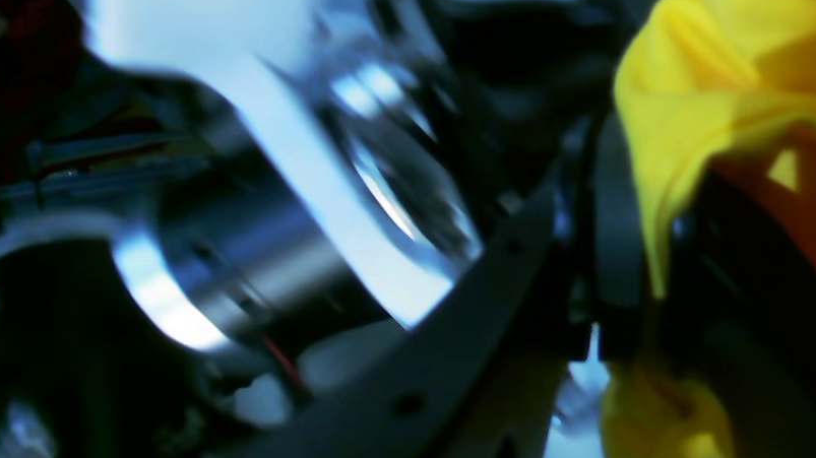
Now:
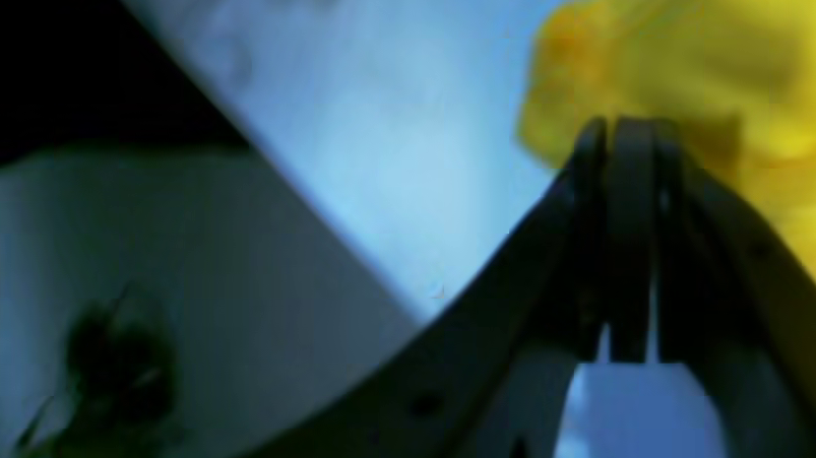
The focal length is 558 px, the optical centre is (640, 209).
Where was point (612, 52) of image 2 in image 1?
hidden
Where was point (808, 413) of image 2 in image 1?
on the gripper
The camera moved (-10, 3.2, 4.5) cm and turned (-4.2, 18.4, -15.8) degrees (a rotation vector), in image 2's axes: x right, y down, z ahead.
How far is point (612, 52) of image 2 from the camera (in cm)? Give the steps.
Match in image 1: hidden, so can't triangulate
Depth: about 18.2 cm
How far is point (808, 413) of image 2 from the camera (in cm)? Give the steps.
Match in image 1: it moves with the camera, so can't triangulate
Depth: about 5.7 cm
